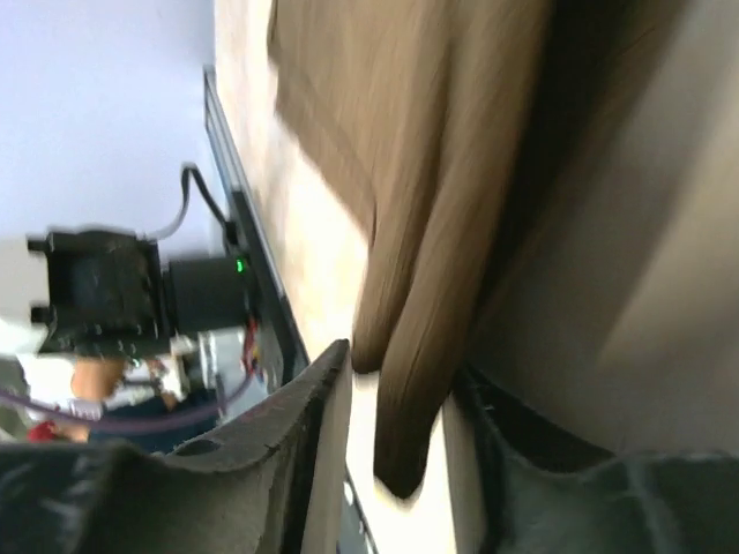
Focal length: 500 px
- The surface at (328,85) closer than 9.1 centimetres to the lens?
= nope
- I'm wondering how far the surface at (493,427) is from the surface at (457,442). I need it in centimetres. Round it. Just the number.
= 3
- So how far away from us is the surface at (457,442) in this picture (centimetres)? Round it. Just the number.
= 12
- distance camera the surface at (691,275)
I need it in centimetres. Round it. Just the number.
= 8
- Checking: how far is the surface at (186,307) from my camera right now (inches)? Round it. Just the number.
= 15
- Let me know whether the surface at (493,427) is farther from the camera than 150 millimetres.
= nope
